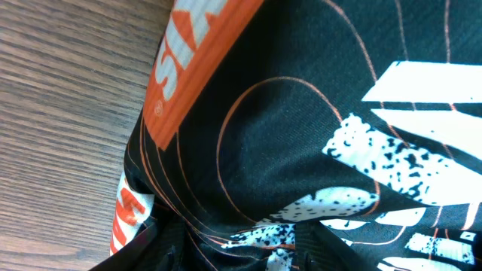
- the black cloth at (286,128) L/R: Right
